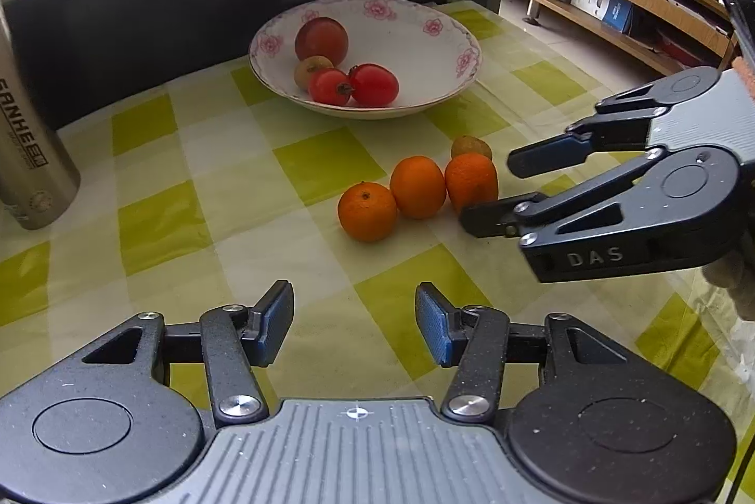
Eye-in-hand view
Is the orange at pixel <418, 188> too wide to fit between gripper fingers that open to 7 cm?
a: No b: Yes
Answer: a: No
In the wrist camera's frame, what's the left/right, up/down and forward/back translation from the orange at pixel <418, 188> to the bowl at pixel <462, 78>?
a: left: 4.6 cm, up: 8.4 cm, forward: 6.7 cm b: left: 4.6 cm, down: 8.4 cm, forward: 6.7 cm c: right: 4.6 cm, up: 8.4 cm, forward: 6.7 cm d: right: 4.6 cm, down: 8.4 cm, forward: 6.7 cm
Answer: c: right: 4.6 cm, up: 8.4 cm, forward: 6.7 cm
